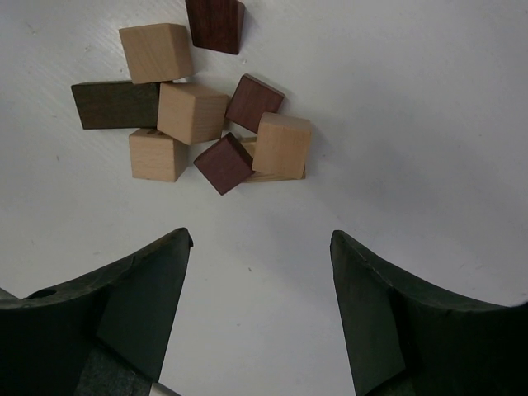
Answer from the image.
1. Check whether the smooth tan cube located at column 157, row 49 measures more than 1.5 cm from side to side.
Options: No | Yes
Yes
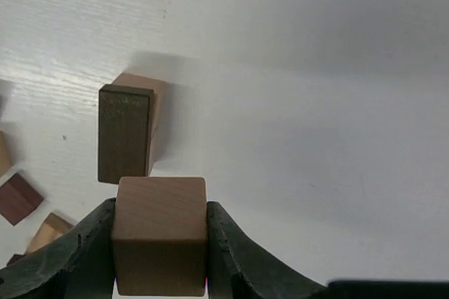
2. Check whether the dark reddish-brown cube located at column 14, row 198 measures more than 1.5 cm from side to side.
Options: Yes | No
Yes
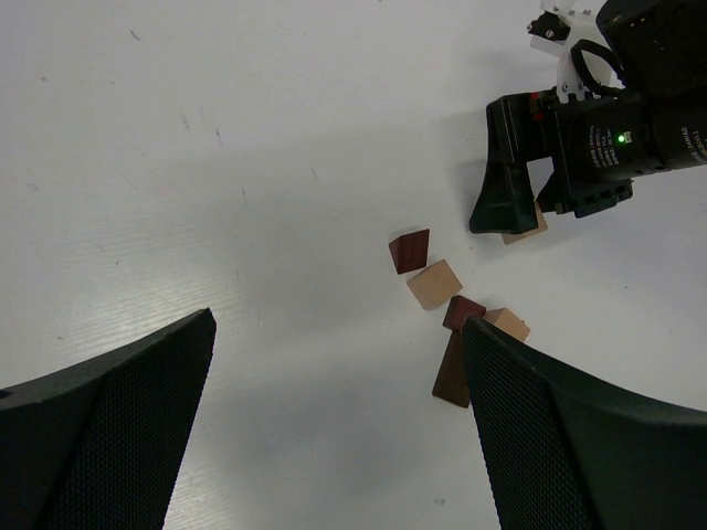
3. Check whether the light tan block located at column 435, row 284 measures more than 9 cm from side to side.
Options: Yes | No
No
